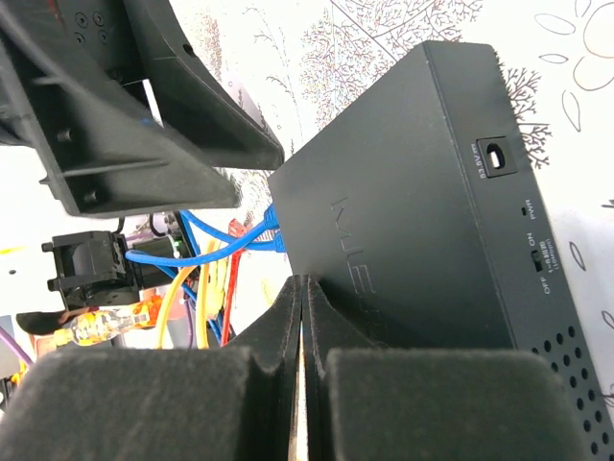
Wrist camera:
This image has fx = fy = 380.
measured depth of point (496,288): 80 mm.
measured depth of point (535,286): 84 mm.
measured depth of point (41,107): 148 mm.
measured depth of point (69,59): 144 mm.
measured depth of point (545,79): 86 mm.
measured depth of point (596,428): 86 mm.
